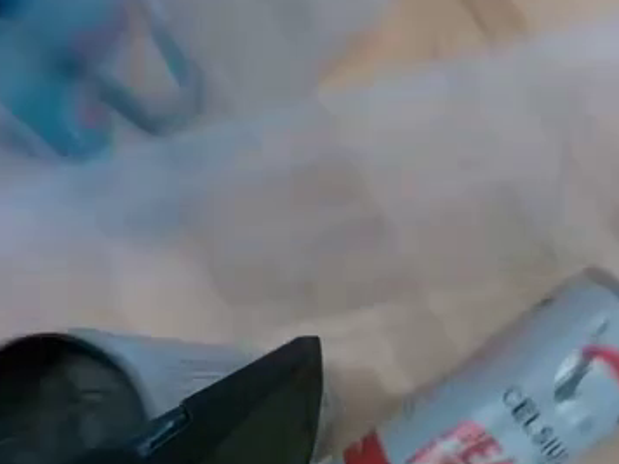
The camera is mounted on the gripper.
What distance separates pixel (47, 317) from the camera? 326 mm
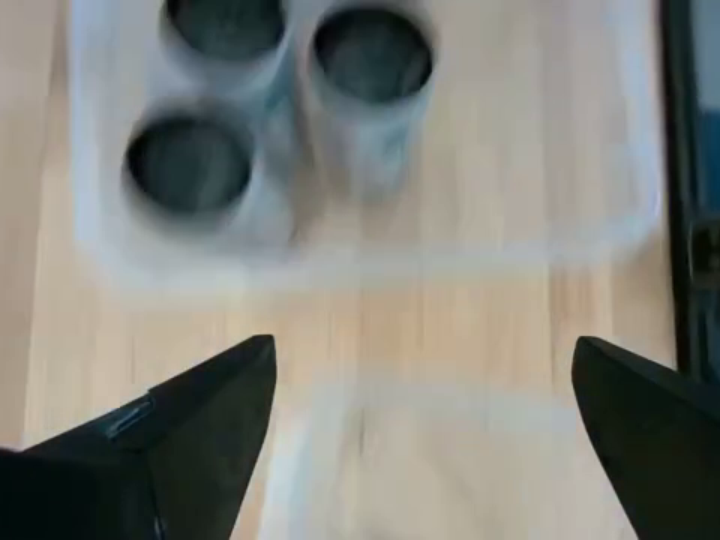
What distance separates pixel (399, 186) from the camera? 365 mm
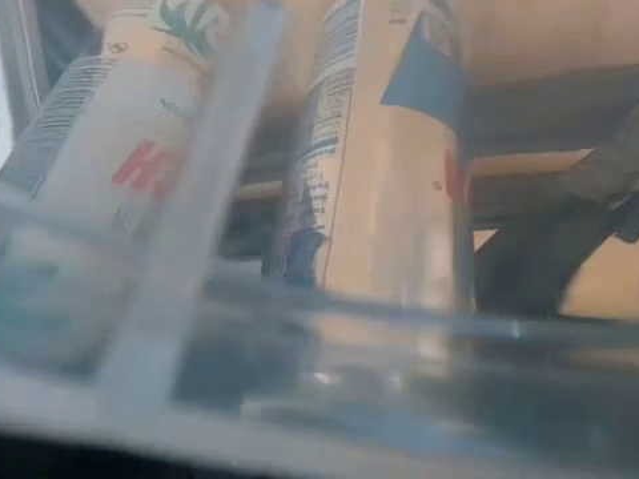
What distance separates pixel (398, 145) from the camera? 106 mm
